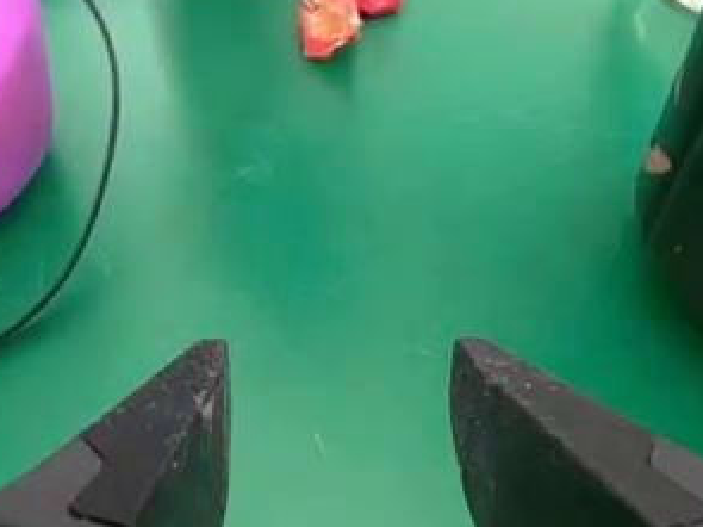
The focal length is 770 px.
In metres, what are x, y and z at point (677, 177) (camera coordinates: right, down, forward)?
(0.127, -0.034, 0.317)

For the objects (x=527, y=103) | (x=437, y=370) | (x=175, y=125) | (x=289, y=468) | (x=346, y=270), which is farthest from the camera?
(x=527, y=103)

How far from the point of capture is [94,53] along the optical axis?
435 mm

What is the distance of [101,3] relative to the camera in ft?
1.525

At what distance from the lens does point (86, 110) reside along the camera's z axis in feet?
1.328

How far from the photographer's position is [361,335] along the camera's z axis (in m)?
0.335

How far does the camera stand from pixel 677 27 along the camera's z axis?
497 mm

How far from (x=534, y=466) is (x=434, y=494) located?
22.2cm

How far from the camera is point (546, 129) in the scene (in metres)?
0.427

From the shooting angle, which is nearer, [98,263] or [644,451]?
[644,451]

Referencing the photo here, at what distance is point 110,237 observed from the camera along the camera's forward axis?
35.3cm

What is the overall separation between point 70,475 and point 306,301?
0.277m

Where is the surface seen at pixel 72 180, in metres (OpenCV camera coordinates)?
(-0.140, -0.042, 0.373)

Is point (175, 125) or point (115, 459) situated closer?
point (115, 459)

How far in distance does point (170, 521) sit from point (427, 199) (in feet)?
1.079

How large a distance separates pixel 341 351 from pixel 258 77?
183 mm

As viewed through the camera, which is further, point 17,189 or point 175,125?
point 175,125

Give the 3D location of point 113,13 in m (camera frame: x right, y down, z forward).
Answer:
(-0.147, -0.154, 0.461)

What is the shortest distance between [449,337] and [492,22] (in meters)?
0.235

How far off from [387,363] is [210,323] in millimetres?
77

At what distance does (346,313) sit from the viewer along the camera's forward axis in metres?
0.341

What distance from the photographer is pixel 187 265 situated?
34.8 cm

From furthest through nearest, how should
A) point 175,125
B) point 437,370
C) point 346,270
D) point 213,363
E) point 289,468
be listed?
point 175,125
point 346,270
point 437,370
point 289,468
point 213,363
